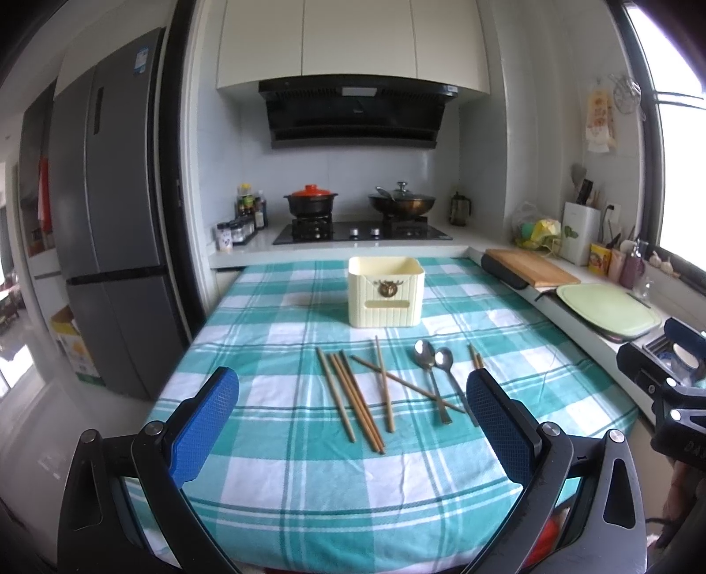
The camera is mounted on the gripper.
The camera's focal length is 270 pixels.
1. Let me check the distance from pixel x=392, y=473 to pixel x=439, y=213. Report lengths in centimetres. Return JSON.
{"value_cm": 151.3}
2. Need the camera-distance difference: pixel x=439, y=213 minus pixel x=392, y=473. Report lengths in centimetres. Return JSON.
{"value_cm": 125.2}
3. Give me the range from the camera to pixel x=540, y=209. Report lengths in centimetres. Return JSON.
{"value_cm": 100.6}
